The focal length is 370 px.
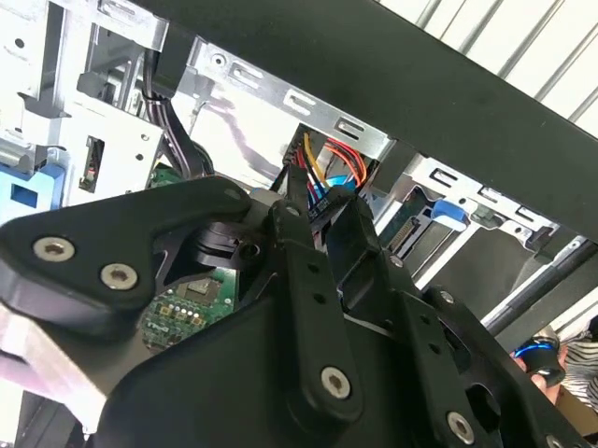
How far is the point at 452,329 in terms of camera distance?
4.12 inches

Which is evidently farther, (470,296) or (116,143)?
(470,296)

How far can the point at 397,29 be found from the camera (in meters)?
0.123

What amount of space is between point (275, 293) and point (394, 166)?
0.091 m

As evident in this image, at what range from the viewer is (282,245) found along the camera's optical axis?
0.096 meters

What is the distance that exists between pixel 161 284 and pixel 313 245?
0.136 ft

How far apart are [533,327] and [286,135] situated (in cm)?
22.8

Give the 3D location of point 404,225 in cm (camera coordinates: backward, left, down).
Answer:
(-19.4, -5.6, 0.2)

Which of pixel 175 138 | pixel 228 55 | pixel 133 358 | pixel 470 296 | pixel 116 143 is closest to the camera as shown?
pixel 133 358

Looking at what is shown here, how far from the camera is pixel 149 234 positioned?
0.080 meters

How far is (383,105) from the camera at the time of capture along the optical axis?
13.7 centimetres

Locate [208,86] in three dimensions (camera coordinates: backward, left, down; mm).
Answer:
(-244, 58, -90)

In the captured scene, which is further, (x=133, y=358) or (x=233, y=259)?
(x=233, y=259)

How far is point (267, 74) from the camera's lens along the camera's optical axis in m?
0.134

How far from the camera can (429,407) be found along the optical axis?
0.067 metres

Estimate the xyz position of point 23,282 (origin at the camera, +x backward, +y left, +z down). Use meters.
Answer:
(-0.060, 0.045, 0.010)

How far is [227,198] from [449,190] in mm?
102

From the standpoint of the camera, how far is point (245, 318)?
0.077 meters

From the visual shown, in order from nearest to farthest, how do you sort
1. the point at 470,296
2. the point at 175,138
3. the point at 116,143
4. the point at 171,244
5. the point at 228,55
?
the point at 171,244 → the point at 228,55 → the point at 116,143 → the point at 175,138 → the point at 470,296

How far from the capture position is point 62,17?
13.5 cm

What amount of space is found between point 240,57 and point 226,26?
0.035 feet

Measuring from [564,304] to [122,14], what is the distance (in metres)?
0.237
